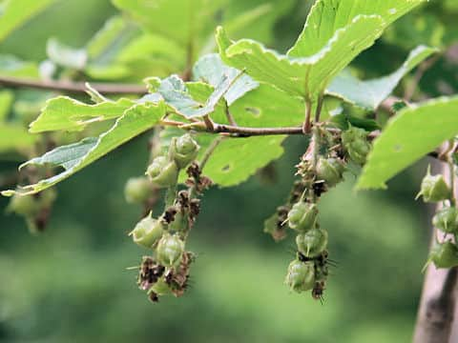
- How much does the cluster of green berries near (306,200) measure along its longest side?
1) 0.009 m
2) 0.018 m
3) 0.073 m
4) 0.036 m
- 4
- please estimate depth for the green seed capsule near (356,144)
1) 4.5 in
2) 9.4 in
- 2
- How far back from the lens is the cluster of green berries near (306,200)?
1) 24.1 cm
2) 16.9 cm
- 1
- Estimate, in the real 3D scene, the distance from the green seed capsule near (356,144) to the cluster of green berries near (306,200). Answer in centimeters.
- 1.7 cm
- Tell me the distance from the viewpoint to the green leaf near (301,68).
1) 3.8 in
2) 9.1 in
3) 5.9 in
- 2
